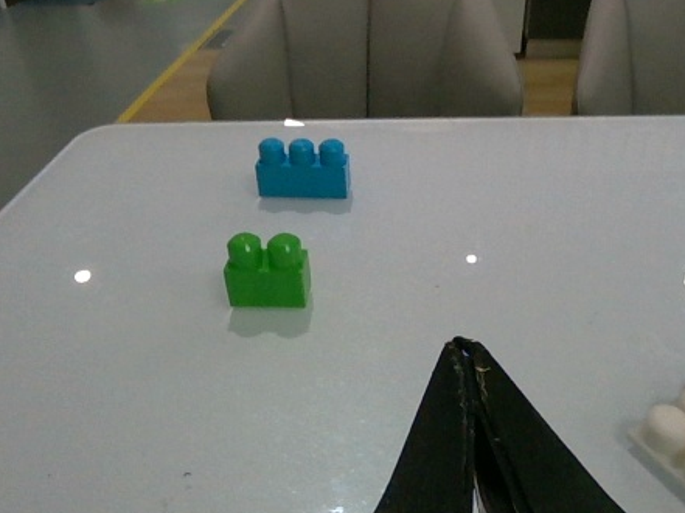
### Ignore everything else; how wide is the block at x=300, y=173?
6.2 cm

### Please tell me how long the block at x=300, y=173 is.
9.9 cm

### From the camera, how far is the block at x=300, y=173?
65.0 cm

